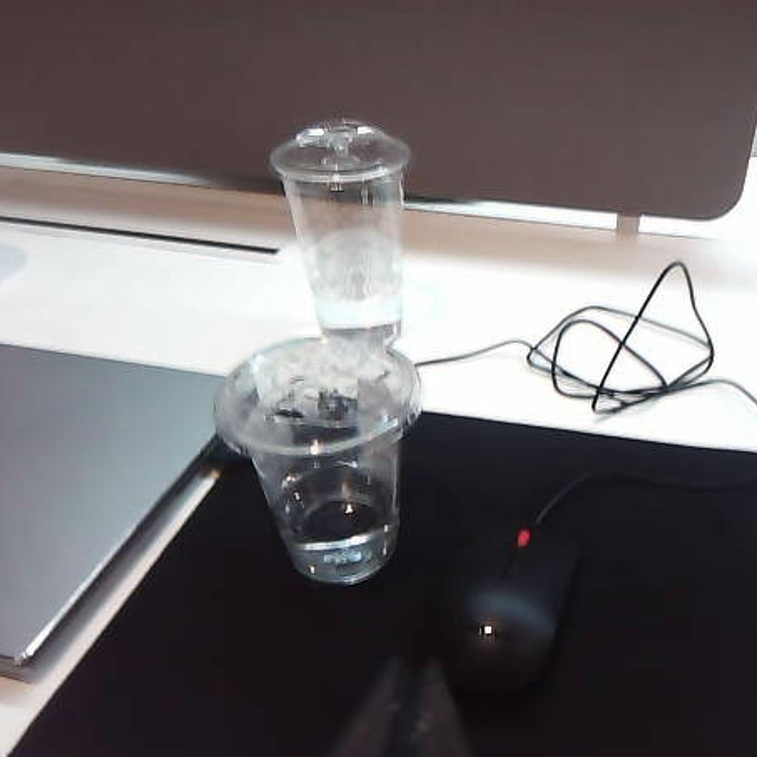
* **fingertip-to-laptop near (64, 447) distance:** 44.6 centimetres
